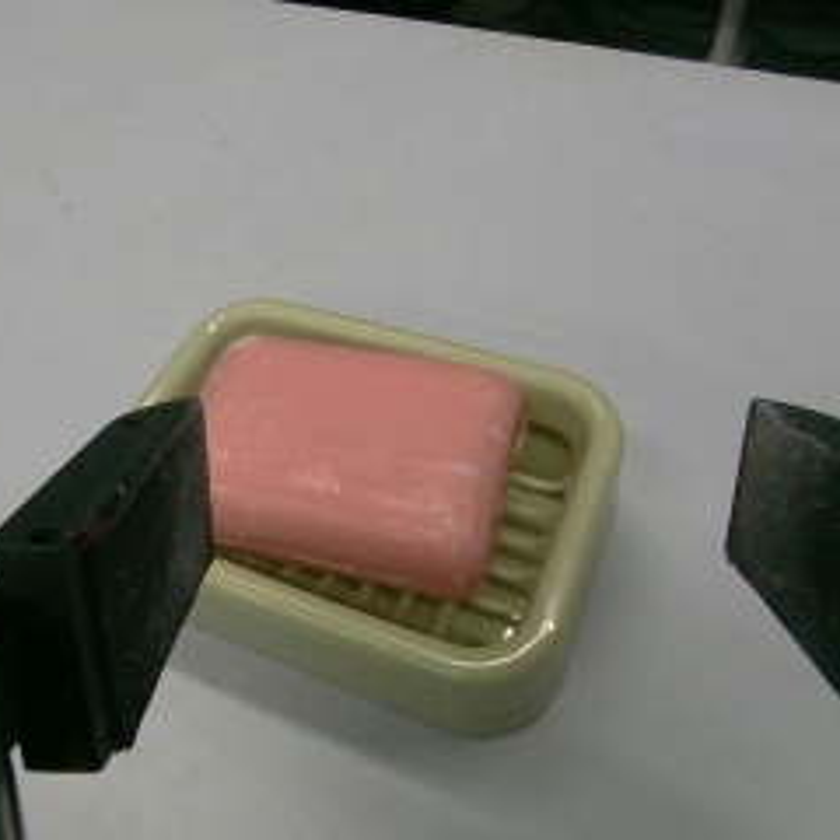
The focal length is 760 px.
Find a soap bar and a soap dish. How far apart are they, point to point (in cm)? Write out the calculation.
Soap bar: pixel (362, 435), depth ≈ 17.0 cm
Soap dish: pixel (453, 659), depth ≈ 15.2 cm
Gap across the image ≈ 4.8 cm
Depth gap = 17.0 − 15.2 = 1.8 cm
Total distance = √(gap across the image² + depth gap²) = √(4.8² + 1.8²) = 5.1 cm
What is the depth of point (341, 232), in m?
0.286
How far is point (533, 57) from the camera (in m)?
0.347
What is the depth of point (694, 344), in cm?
23.7
